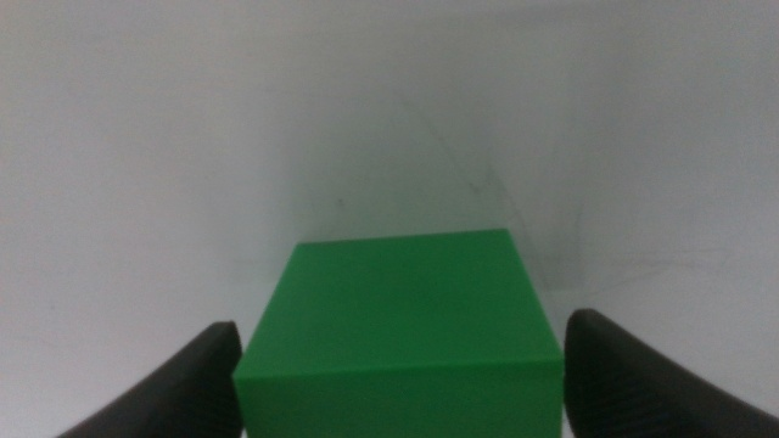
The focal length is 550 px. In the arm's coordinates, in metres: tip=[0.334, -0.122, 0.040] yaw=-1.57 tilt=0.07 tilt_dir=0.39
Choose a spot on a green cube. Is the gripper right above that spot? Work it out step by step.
Green cube: pixel (404, 329)
Where the gripper would land: (412, 353)
Gap right in the picture: about -0.002 m
Gap up in the picture: about 0.014 m
Picture right, in the arm's axes = (cos(yaw), sin(yaw)) = (cos(-1.57), sin(-1.57)) = (0.001, -1.000)
Picture up, in the arm's axes = (-sin(yaw), cos(yaw)) = (1.000, 0.001)
Move = gap right * picture right + gap up * picture up = -0.002 * (0.001, -1.000) + 0.014 * (1.000, 0.001) = (0.014, 0.002) m
Target = tip + move = (0.334, -0.122) + (0.014, 0.002) = (0.348, -0.120) m
Distance to move = sqrt(0.014^2 + 0.002^2) = 0.014 m
Lined up (within 0.02 m)? 0.014 < 0.02, so yes
